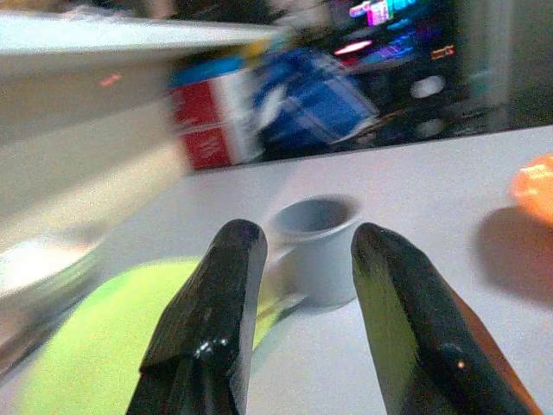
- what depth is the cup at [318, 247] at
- Close to 27.6 cm.
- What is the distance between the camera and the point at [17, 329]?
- Maybe 38.0 cm.
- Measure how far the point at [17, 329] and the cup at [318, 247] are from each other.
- roughly 34.7 cm
